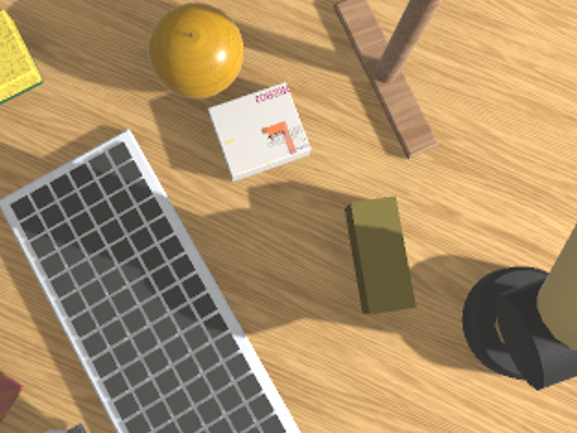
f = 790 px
I want to know how far the block at [380, 255] is from the keyboard at [148, 323].
1. 0.102 m
2. 0.204 m
-> 2
How far off is pixel [246, 424] from whoever took this picture?
1. 0.664 m
2. 0.384 m
3. 1.149 m
-> 1
For this image, determine the depth of the keyboard at [148, 323].
1. 0.673 m
2. 0.382 m
-> 1
So how far away from us is the block at [380, 255] in this picture?
1. 0.658 m
2. 1.317 m
3. 2.638 m
-> 1
In this picture, how far from the camera is pixel [96, 242]?
1. 0.676 m
2. 3.045 m
3. 1.435 m
-> 1
What is the depth value of pixel [65, 238]?
1. 0.675 m
2. 1.152 m
-> 1
